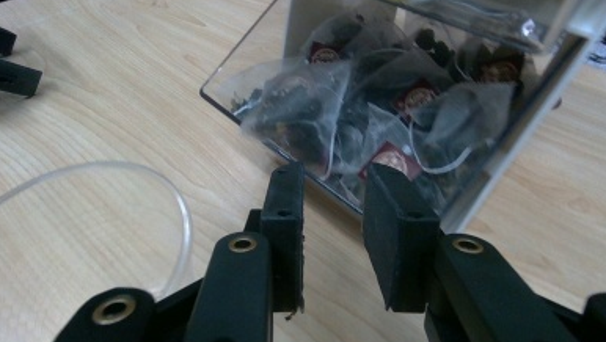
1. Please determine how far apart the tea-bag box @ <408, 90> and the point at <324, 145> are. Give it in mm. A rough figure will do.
roughly 45 mm
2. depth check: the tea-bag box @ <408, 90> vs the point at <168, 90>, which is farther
the point at <168, 90>
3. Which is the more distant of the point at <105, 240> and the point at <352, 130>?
the point at <105, 240>
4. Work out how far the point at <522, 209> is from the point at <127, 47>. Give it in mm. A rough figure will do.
roughly 378 mm
